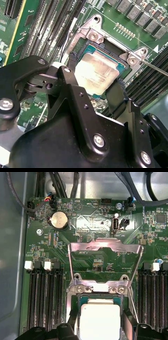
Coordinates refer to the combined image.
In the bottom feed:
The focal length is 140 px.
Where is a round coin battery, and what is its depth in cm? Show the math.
Position in the image: (59, 219)
Endpoints: (54, 212), (63, 230)
Size in pixels = sqrt((63 - 54)^2 + (230 - 212)^2) = 20 px
True size ≈ 2.3 cm
Depth = focal length * true size / size in pixels = 140 * 2.3 / 20 = 16.1 cm
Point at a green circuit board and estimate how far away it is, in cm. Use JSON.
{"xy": [97, 260], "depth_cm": 16.4}
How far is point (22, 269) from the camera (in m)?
0.160
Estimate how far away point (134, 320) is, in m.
0.120
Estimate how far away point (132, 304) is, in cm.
14.9
